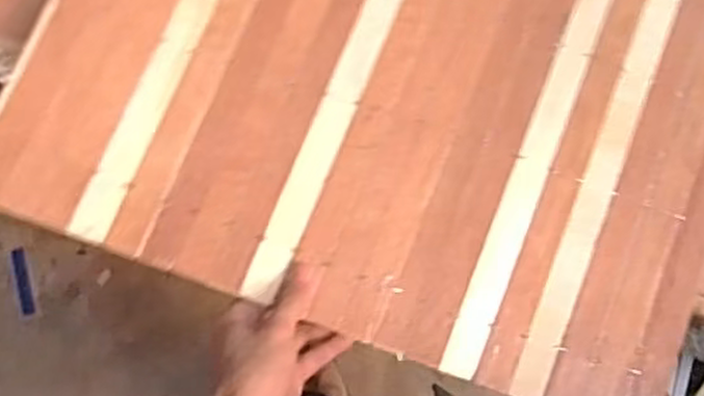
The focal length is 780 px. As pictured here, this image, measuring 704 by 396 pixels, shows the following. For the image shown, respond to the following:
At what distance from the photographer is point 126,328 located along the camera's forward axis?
1512 millimetres

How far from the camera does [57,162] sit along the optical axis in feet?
2.082

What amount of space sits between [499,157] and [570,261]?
0.322ft

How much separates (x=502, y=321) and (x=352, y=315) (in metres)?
0.114

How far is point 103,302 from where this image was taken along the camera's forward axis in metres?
1.526

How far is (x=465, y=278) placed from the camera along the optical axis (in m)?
0.589

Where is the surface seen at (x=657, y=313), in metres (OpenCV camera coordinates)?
(0.231, 0.087, 0.555)

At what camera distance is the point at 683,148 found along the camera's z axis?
1.906 ft

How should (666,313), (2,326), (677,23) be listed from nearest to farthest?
(666,313) → (677,23) → (2,326)

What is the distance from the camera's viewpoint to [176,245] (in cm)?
61.5

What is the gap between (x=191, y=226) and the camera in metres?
0.617

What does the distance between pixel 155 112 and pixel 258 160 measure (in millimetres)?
84

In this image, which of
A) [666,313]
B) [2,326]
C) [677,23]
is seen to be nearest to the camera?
[666,313]

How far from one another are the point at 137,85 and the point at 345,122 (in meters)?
0.156

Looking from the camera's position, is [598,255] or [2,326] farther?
[2,326]

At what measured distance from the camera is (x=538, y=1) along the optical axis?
0.634 m

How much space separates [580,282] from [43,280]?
1209 mm

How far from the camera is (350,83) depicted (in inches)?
24.91

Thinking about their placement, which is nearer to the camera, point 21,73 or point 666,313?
point 666,313

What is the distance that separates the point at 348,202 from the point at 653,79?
26.2 centimetres

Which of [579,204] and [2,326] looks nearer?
[579,204]

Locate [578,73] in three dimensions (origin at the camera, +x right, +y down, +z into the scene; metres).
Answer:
(0.184, -0.101, 0.616)

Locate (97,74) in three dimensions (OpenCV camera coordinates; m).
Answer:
(-0.185, -0.091, 0.646)
